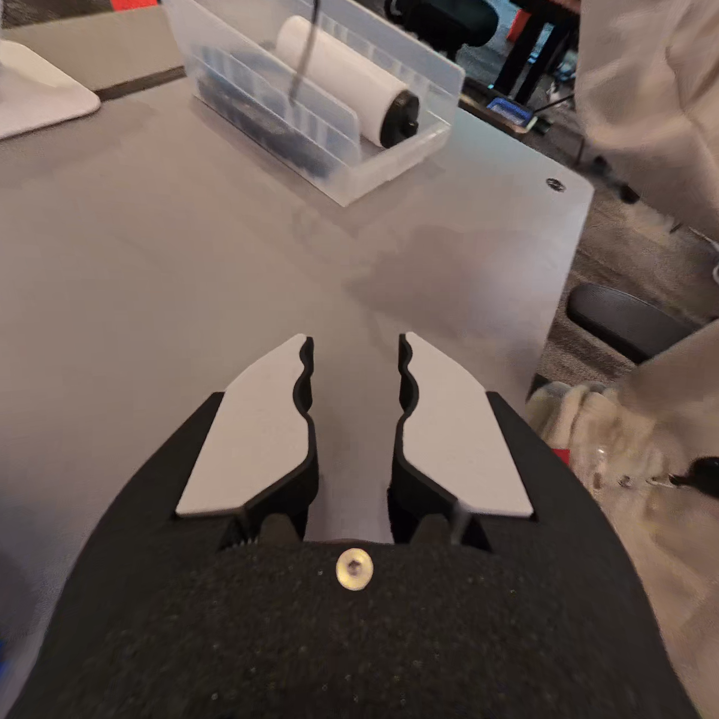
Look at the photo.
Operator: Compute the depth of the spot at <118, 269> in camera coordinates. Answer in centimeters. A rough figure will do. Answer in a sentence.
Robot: Seen from the camera, the spot at <118, 269> lies at a depth of 26cm.
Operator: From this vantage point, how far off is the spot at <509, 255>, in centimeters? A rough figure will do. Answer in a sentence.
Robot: Seen from the camera, the spot at <509, 255> lies at a depth of 39cm.
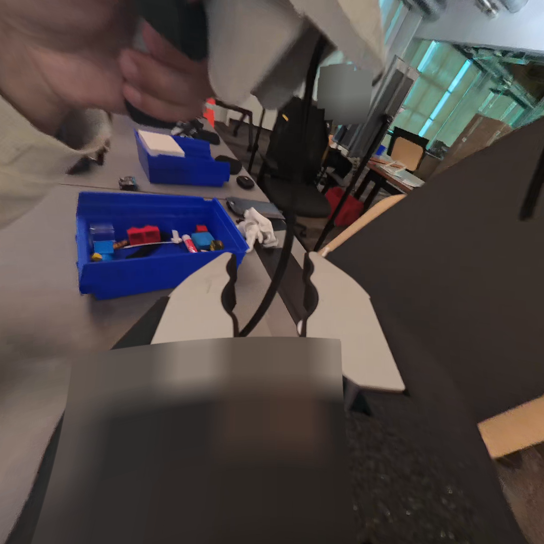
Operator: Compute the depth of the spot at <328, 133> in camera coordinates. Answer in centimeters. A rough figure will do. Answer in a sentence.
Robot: Seen from the camera, the spot at <328, 133> lies at a depth of 173cm.
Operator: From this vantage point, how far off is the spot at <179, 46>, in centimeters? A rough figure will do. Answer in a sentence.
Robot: Seen from the camera, the spot at <179, 46> lies at a depth of 9cm.
